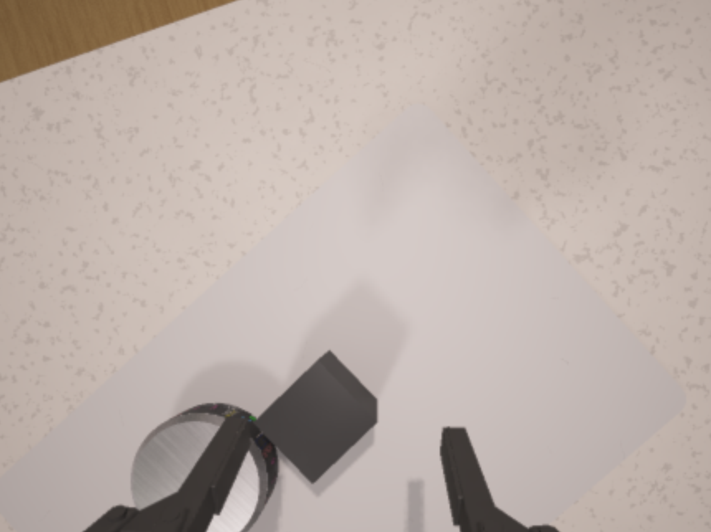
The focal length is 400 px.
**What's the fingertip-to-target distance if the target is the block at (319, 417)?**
About 6.8 centimeters.

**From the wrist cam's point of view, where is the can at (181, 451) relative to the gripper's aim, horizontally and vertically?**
Adjust 10.6 centimeters to the left and 6.6 centimeters down.

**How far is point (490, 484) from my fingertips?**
Close to 16.3 centimeters.

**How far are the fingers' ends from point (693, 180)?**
I'd put it at 28.6 centimeters.

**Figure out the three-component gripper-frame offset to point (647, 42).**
Should be 18.9 centimeters to the right, 16.8 centimeters up and 19.5 centimeters forward.

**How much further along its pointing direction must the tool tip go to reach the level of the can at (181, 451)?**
Looks like 6.3 centimeters.

